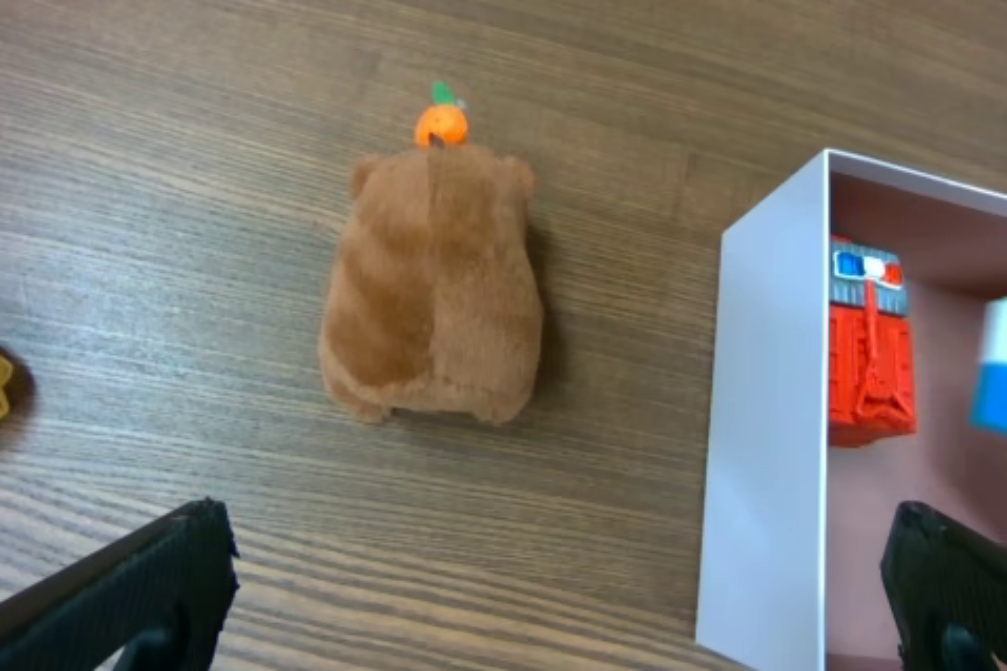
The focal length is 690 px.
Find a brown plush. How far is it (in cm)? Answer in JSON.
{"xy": [432, 312], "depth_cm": 21.8}
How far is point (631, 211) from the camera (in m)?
0.340
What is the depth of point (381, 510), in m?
0.274
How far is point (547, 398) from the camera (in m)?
0.303
